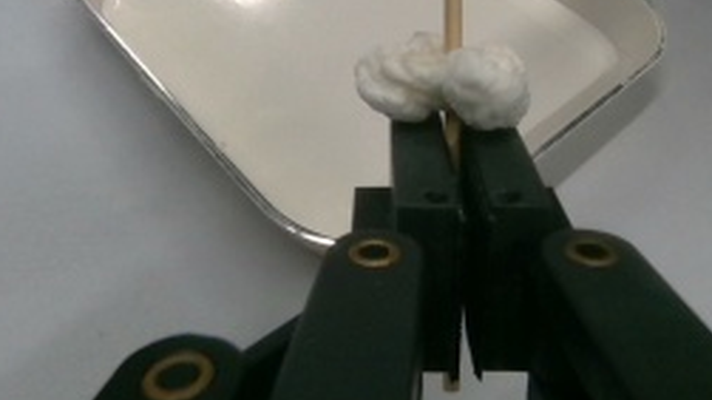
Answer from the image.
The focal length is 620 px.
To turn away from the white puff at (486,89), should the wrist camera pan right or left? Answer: left
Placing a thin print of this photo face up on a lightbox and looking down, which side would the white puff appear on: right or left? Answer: right
